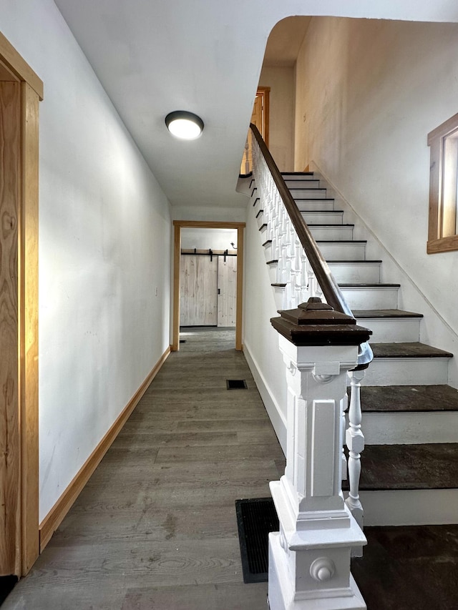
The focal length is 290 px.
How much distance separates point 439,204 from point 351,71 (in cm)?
219

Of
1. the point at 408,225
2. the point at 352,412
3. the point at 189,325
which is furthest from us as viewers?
the point at 189,325

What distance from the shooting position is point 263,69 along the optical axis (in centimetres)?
547

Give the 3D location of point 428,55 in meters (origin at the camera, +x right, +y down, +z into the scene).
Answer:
(1.31, -1.64, 1.91)

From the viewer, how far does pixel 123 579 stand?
1113 mm

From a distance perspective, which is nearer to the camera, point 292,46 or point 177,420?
point 177,420

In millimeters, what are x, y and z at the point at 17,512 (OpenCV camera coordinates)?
(-805, 790, 1106)

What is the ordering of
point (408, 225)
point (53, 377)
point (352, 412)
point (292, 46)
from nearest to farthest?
point (352, 412)
point (53, 377)
point (408, 225)
point (292, 46)

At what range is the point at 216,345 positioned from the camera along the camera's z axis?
512cm

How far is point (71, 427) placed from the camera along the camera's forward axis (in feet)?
4.82

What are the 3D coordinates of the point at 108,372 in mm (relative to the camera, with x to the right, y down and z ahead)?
(-828, 467, 1996)

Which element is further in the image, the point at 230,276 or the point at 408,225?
the point at 230,276

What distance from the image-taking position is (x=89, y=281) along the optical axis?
5.52 ft

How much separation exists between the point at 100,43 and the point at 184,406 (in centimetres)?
254

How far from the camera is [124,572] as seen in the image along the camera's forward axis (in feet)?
3.74

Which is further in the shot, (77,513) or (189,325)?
(189,325)

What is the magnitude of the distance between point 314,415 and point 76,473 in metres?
1.43

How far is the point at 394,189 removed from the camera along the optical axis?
2.29 m

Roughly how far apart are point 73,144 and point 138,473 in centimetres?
185

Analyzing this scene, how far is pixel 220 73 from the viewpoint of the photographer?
5.48 feet

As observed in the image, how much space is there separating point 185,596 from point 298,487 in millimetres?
751

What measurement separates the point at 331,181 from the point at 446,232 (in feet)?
6.59

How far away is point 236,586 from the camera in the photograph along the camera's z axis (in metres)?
1.10
